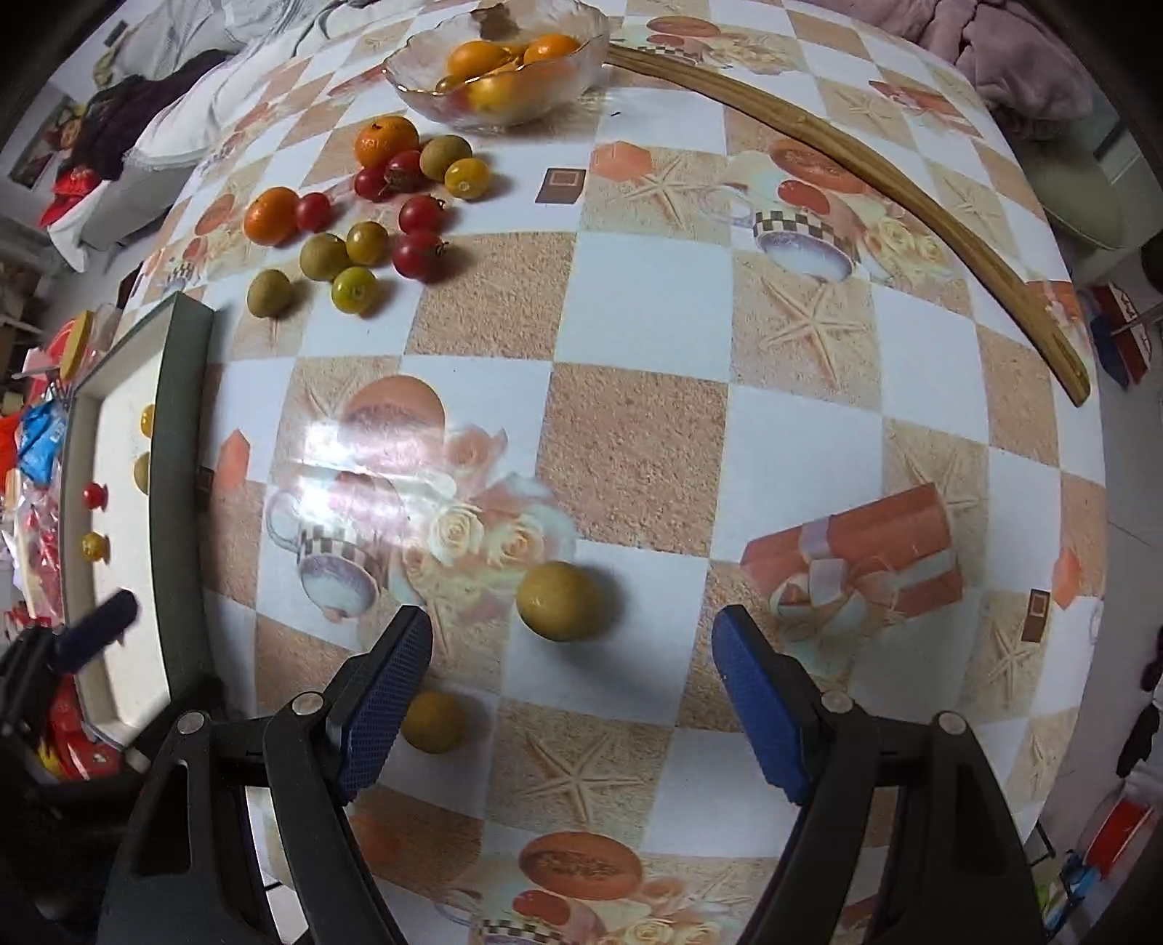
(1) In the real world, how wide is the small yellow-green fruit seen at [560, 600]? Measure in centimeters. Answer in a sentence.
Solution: The estimated width of the small yellow-green fruit seen at [560, 600] is 2.8 centimeters.
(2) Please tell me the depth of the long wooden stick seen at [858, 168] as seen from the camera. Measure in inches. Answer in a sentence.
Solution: The long wooden stick seen at [858, 168] is at a depth of 5.7 inches.
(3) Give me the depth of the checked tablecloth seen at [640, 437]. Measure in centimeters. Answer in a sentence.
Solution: The range from the camera to the checked tablecloth seen at [640, 437] is 15.7 centimeters.
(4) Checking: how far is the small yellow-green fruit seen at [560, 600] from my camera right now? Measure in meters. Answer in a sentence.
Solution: The estimated depth of the small yellow-green fruit seen at [560, 600] from the camera is 0.137 meters.
